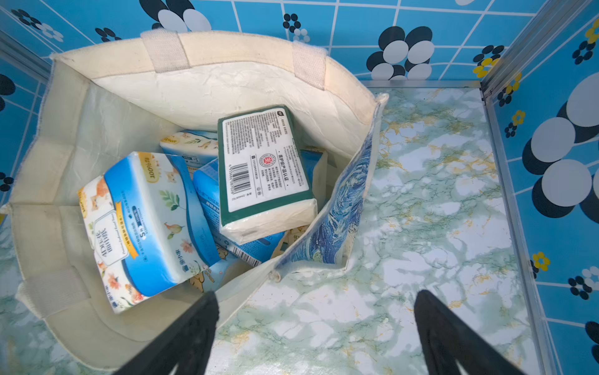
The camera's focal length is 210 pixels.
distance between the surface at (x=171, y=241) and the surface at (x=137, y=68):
18.2 centimetres
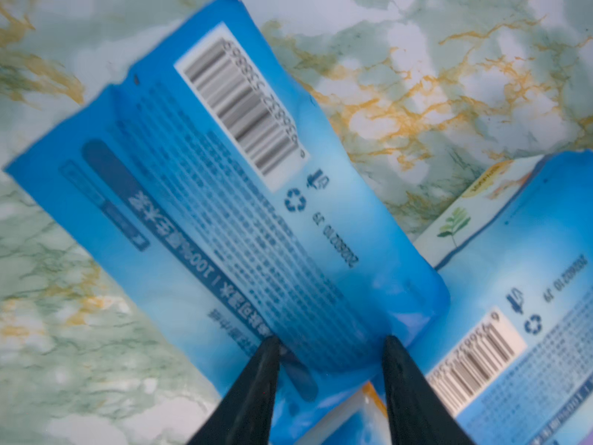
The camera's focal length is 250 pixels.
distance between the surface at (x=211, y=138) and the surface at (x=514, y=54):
19.3 centimetres
